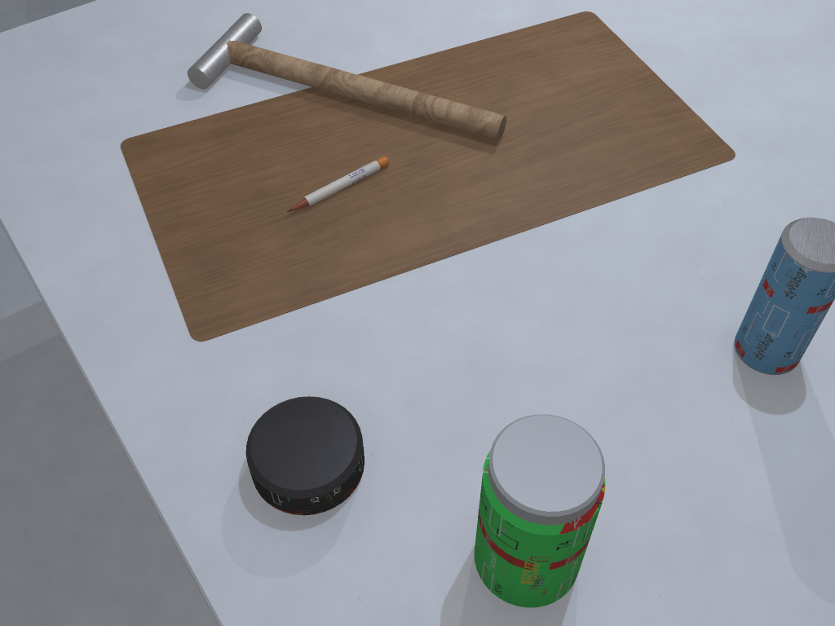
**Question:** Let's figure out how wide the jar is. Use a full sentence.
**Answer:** The real width of the jar is roughly 7.0 cm.

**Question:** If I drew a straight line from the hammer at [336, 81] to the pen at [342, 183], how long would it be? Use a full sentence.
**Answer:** The 3D distance between the hammer at [336, 81] and the pen at [342, 183] comes to 14.2 cm.

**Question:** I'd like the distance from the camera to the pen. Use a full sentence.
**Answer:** From the viewpoint of this photo, the pen is 85.7 cm away.

